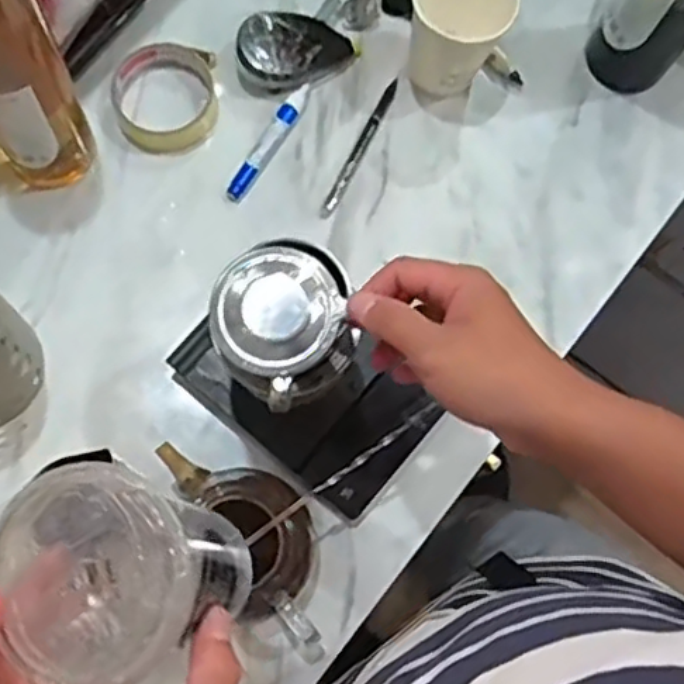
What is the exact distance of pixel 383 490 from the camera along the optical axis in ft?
2.038

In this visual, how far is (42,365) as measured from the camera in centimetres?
61.9

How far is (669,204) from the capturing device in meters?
0.702

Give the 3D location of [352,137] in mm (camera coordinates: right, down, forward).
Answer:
(7, -168, 694)

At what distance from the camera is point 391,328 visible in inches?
17.66

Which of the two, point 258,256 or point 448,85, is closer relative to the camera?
point 258,256

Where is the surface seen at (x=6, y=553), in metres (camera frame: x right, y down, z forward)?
(-0.141, 0.089, 0.330)

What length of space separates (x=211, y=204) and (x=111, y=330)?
131mm

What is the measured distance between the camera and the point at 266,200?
67.2 centimetres

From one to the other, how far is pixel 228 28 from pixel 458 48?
196mm

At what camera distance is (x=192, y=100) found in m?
0.696

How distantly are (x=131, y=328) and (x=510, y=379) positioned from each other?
331mm

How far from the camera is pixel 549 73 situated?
0.722 metres

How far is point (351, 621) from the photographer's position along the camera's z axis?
0.592 m

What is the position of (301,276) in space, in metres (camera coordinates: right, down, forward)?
(-0.024, -0.036, 0.471)

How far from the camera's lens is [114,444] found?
598mm

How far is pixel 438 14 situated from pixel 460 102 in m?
0.097

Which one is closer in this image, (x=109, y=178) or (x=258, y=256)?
(x=258, y=256)

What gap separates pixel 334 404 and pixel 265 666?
195 millimetres

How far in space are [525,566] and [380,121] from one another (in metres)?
0.376
